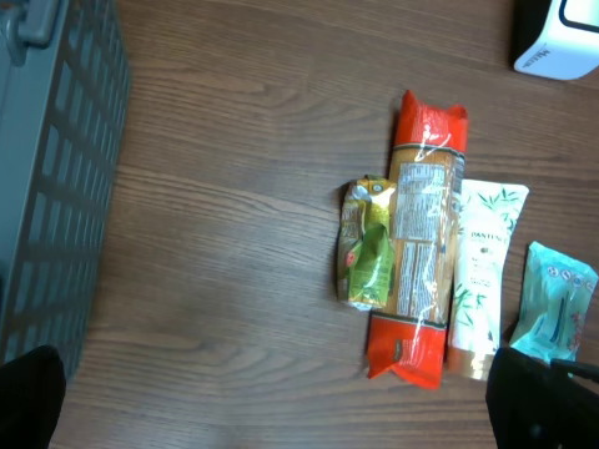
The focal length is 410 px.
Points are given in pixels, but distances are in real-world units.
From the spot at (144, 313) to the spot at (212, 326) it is 7.2 centimetres.
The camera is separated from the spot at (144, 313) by 40.7 centimetres.
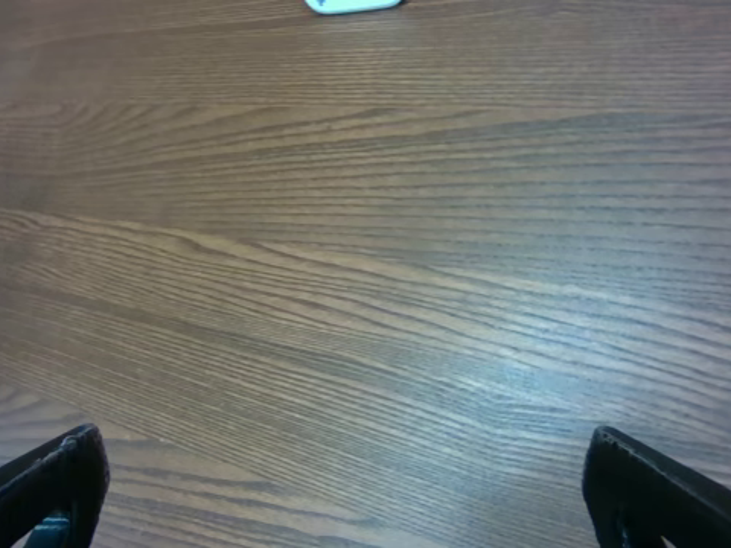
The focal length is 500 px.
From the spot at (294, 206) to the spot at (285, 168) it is 3.7 centimetres.
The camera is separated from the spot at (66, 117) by 50.3 centimetres.
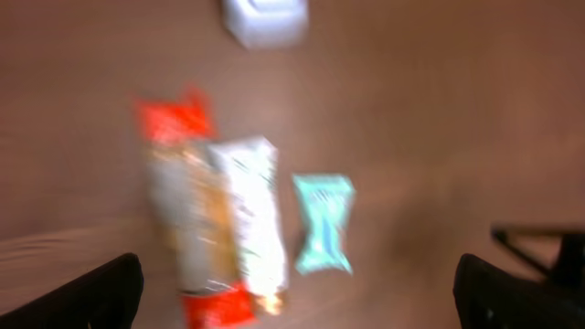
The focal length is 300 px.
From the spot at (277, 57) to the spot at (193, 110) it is 13.8 centimetres.
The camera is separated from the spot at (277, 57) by 41.5 centimetres.
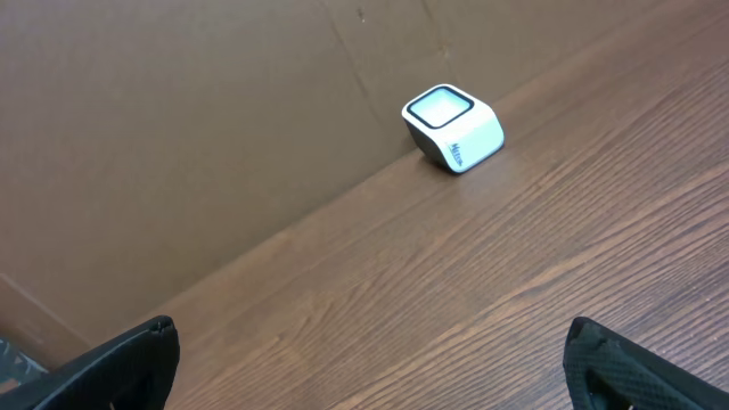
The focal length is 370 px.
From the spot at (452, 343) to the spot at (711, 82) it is 40.8 centimetres.
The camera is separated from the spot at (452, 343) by 29.1 centimetres.
